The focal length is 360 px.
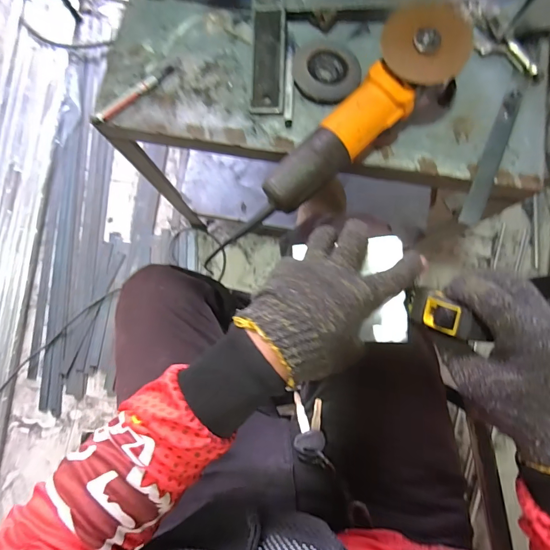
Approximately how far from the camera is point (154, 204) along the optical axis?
101.2 cm

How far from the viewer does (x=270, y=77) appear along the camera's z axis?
1.530 feet

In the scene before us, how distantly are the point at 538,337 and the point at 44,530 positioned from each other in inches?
14.48

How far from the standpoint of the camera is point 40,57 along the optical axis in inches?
40.96

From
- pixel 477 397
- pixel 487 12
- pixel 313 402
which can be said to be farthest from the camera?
pixel 487 12

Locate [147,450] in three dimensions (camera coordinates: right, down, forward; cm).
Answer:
(-9.1, 12.4, 26.5)

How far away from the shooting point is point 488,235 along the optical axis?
982 millimetres

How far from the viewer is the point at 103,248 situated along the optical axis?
1.01 m

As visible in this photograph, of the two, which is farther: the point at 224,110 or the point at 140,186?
the point at 140,186

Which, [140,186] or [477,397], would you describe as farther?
[140,186]

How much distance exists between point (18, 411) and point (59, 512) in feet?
2.96

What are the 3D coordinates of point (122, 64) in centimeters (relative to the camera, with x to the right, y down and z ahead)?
(-21.6, -29.8, 49.0)

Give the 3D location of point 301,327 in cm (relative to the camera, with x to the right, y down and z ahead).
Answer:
(2.1, 3.9, 27.6)

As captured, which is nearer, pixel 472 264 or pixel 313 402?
pixel 313 402

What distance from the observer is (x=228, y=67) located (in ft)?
1.60

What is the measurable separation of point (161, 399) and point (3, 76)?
4.224 ft

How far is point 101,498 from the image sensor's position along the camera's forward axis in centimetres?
25.5

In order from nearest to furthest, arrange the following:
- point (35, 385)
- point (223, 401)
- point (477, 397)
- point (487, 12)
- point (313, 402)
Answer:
point (223, 401) → point (477, 397) → point (313, 402) → point (487, 12) → point (35, 385)

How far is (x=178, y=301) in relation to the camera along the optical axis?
0.49 meters

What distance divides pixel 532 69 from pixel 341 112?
0.906ft

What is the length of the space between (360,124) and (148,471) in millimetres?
396

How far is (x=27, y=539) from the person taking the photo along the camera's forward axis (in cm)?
24.4

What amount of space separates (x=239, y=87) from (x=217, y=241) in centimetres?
56.5
